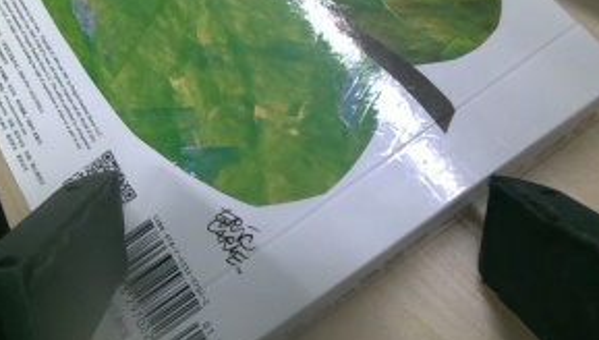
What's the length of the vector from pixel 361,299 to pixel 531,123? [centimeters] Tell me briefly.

Around 5.3 cm.

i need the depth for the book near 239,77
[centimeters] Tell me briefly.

Estimated at 10.4 cm.

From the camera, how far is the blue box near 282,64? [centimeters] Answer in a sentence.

I'd need a view that shows the blue box, and this one doesn't.

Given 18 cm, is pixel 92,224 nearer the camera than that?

yes

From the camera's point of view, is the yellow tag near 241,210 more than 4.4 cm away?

I can't answer that: there isn't a yellow tag in the photo.

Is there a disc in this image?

no

